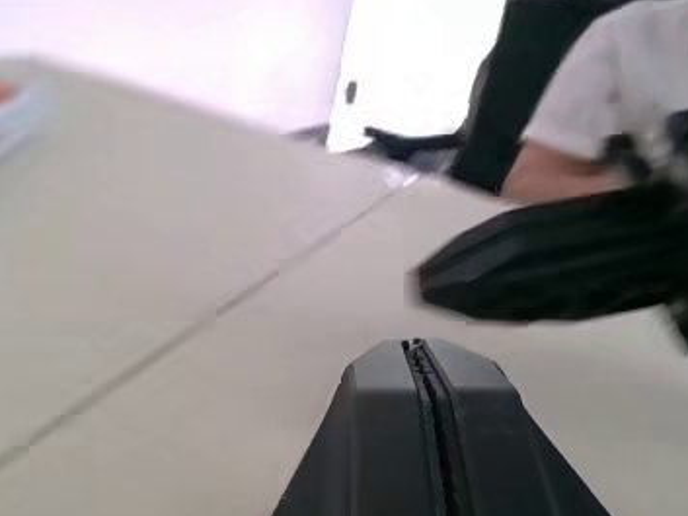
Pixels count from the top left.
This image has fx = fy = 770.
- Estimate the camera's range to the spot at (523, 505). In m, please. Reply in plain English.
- The camera is separated from the spot at (523, 505) by 0.064 metres.
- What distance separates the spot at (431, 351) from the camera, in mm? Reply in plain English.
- The camera is separated from the spot at (431, 351) by 90 millimetres.
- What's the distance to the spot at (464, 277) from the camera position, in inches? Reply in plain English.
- The camera is separated from the spot at (464, 277) by 7.3 inches.
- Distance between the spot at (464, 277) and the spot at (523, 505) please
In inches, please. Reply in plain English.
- From the spot at (464, 277) to the spot at (523, 505) it is 4.8 inches.
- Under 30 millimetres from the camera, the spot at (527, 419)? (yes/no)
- no
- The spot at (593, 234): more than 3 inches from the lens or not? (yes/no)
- yes
